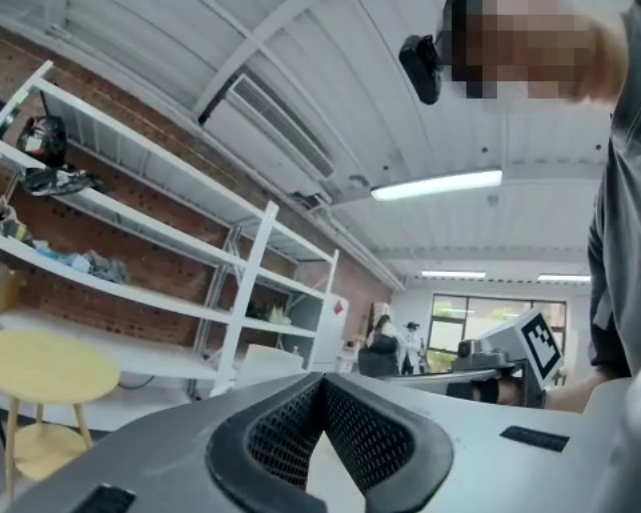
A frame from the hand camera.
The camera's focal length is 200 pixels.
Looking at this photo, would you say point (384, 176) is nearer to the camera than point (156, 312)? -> nope
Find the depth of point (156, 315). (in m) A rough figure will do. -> 1.4
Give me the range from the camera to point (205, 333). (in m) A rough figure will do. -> 1.7
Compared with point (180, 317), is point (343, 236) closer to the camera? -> nope
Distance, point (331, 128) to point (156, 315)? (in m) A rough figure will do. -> 2.2
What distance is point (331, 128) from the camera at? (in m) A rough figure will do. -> 1.6
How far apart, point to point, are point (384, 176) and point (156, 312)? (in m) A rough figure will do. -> 2.7
